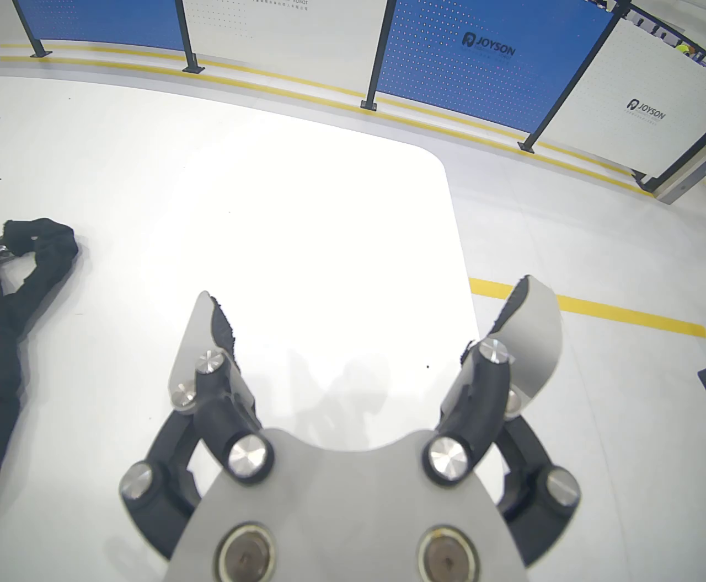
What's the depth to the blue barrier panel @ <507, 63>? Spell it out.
one hundred eighty-nine centimetres
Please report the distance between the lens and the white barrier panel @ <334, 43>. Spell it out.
one hundred eighty-nine centimetres
